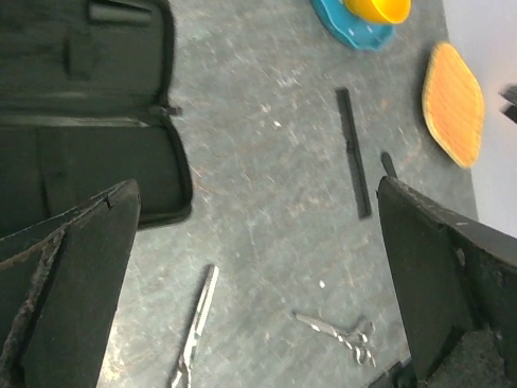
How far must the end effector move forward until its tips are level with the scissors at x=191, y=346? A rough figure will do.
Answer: 13 millimeters
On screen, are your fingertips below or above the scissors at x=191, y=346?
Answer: Above
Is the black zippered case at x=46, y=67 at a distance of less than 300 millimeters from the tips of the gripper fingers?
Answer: Yes
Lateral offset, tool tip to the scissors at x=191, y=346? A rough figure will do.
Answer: 65 millimeters to the left
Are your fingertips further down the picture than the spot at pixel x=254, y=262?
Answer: No
